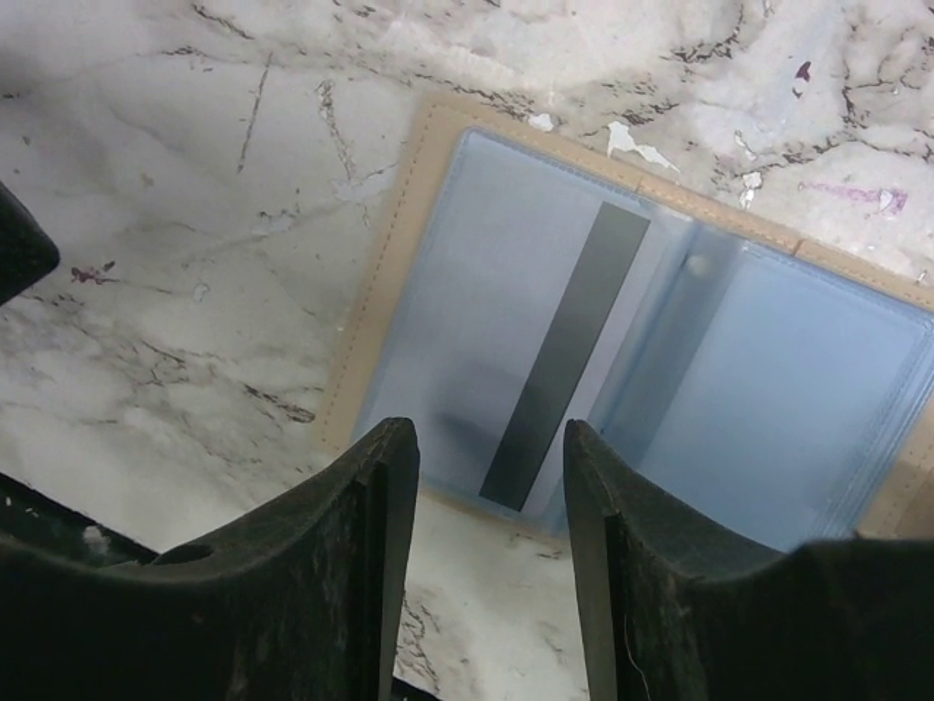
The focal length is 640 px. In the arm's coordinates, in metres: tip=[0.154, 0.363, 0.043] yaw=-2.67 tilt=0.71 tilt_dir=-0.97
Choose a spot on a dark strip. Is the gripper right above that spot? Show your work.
Dark strip: pixel (607, 256)
Spot straight below the gripper: (500, 410)
Gap right in the image ≈ 0.028 m
Gap up in the image ≈ 0.040 m
Image right, in the arm's axes = (cos(yaw), sin(yaw)) = (cos(-2.67), sin(-2.67)) = (-0.891, -0.454)
Image up, in the arm's axes = (-sin(yaw), cos(yaw)) = (0.454, -0.891)
Move = gap right × image right + gap up × image up = 0.028 × (-0.891, -0.454) + 0.040 × (0.454, -0.891) = (-0.007, -0.048) m
Target = tip + move = (0.154, 0.363) + (-0.007, -0.048) = (0.147, 0.315) m
Distance to move = √((-0.007)² + (-0.048)²) = 0.049 m
Lined up (within 0.02 m)? 0.049 ≥ 0.02, so no
